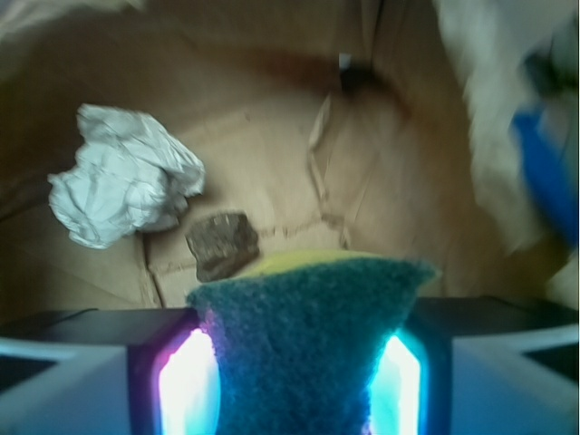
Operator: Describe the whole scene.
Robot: The view looks down on a dim, brown, creased surface that resembles cardboard or paper. A crumpled whitish piece and a small brown lump rest on it, while a fuzzy teal item with yellow along its top sits between the gripper's brightly lit jaws. Blurry pale material and something blue appear along the right side.
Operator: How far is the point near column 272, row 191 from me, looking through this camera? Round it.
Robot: Approx. 17 cm.
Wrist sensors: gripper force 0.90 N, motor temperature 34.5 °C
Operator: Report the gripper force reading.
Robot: The gripper force is 0.90 N.
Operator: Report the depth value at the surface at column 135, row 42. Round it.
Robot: Approx. 12 cm.
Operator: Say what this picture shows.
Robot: A gripper holds a fuzzy teal item with a yellow edge above a brown, creased surface where a crumpled white piece of material and a small dark brown lump lie.
